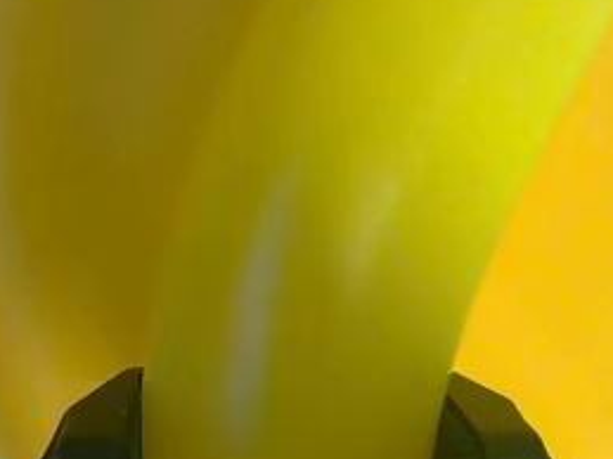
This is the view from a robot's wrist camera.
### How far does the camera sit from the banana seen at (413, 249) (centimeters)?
Roughly 9.8 cm from the viewpoint.

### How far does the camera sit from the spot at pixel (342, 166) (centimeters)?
Roughly 9.5 cm from the viewpoint.

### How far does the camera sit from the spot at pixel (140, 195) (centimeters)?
Roughly 15.3 cm from the viewpoint.

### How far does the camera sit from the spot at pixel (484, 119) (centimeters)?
Roughly 9.9 cm from the viewpoint.

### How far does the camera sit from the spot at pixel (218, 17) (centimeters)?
Roughly 15.6 cm from the viewpoint.

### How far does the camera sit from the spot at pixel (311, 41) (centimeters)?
Roughly 9.8 cm from the viewpoint.

